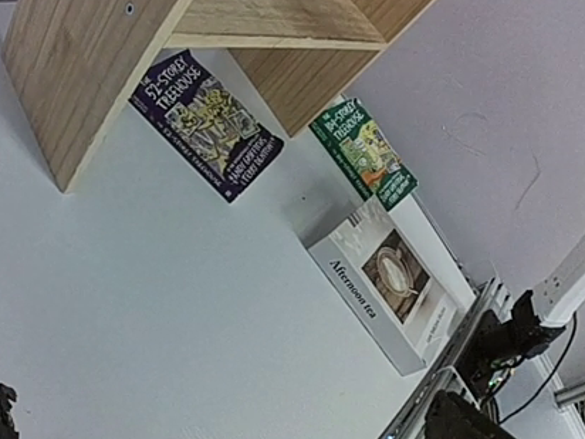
* **the point at (493,392) depth from viewpoint:** 712 mm.
* **nearer to lens (the point at (297,90) / the point at (276,299)):** The point at (276,299).
* **the point at (225,272) depth value:** 523 mm.
